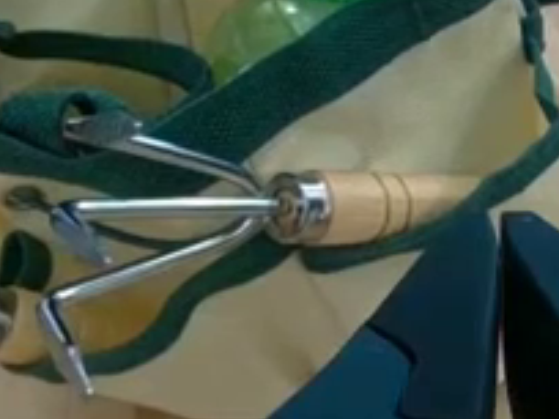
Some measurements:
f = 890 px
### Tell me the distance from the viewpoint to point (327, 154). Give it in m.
0.206 m from the camera.

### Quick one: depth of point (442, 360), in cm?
It's about 6.9 cm away.

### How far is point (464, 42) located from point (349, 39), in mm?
I get 31 mm.

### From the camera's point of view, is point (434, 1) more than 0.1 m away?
yep

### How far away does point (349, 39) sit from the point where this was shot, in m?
It's 0.203 m away.

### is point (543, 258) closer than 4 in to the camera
yep

